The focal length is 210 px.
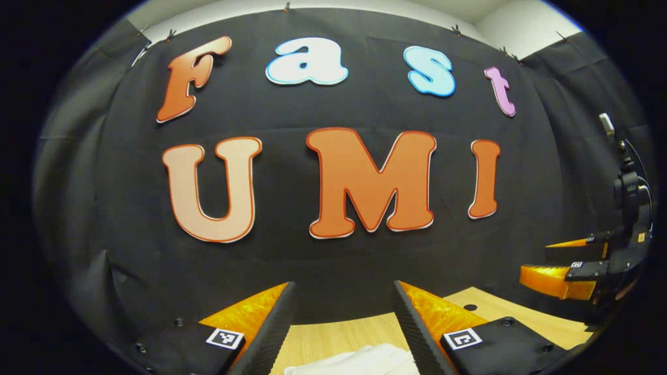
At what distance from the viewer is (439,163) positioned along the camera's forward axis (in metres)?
0.57

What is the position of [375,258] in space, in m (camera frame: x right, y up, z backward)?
(0.123, -0.237, -0.574)

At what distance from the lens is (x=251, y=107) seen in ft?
1.66

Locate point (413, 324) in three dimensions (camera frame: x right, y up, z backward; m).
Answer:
(0.040, -0.079, -0.079)

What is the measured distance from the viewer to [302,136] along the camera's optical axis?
520 mm

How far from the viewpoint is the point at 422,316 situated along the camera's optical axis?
8.2cm

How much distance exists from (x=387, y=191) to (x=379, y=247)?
0.18 m

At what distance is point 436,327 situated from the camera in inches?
2.71

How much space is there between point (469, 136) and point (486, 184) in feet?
0.66

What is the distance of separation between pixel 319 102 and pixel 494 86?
0.75 m

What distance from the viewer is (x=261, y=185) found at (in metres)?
0.52

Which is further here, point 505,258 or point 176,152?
point 505,258

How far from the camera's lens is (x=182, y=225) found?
0.48 metres

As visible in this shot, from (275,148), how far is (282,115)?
0.10m

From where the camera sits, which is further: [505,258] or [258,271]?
[505,258]

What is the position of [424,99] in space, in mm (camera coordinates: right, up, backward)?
(280, 313, -557)

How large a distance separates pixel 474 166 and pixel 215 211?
31.86 inches

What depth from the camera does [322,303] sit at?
0.57 meters

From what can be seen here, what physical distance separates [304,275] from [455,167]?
23.44 inches

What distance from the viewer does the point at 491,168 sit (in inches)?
23.57
